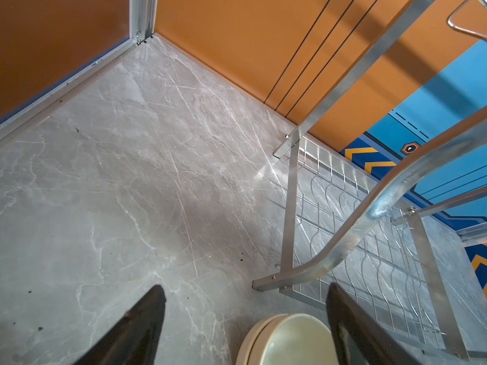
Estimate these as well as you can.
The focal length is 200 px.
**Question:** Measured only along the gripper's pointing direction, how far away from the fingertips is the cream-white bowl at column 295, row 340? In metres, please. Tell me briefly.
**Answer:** Roughly 0.069 metres.

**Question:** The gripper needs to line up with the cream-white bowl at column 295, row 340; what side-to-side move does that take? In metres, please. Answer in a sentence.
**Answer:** It comes to 0.055 metres right.

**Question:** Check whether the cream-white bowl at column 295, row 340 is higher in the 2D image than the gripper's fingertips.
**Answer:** No.

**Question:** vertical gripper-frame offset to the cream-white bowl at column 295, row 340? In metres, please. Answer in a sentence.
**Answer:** The cream-white bowl at column 295, row 340 is 0.171 metres down.

